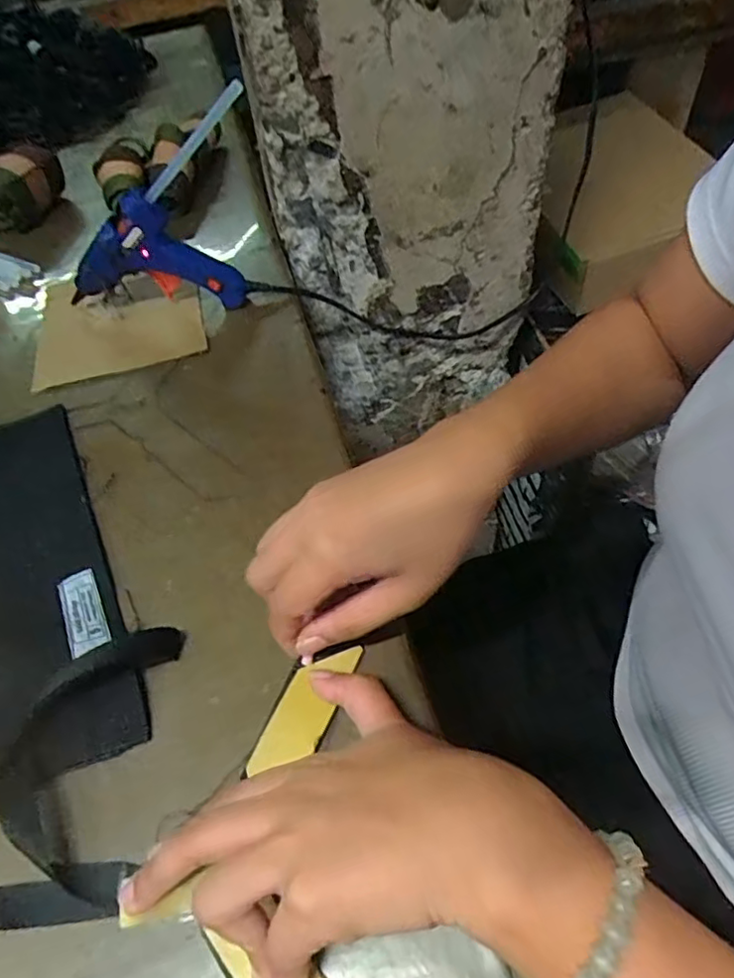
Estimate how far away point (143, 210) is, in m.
0.427
